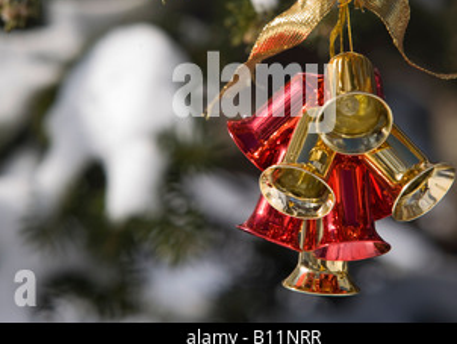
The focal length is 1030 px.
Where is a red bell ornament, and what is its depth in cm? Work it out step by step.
Position in the image: (350, 215)
Edge pixels: (348, 259), (351, 156)
Size in the image = sqrt((351 - 348)^2 + (259 - 156)^2) = 103 px
Physical size ≈ 4.0 cm
Distance = focal length * physical size / size in the image = 1030 * 4.0 / 103 = 40.0 cm
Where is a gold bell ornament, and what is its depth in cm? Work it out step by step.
Position in the image: (301, 173)
Edge pixels: (294, 215), (312, 108)
Size in the image = sqrt((312 - 294)^2 + (215 - 108)^2) = 109 px
Physical size ≈ 4.1 cm
Distance = focal length * physical size / size in the image = 1030 * 4.1 / 109 = 38.7 cm
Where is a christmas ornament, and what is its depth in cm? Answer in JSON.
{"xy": [338, 106], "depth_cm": 38.3}
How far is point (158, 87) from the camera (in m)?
0.565
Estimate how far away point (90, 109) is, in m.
0.579
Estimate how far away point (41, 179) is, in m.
0.572
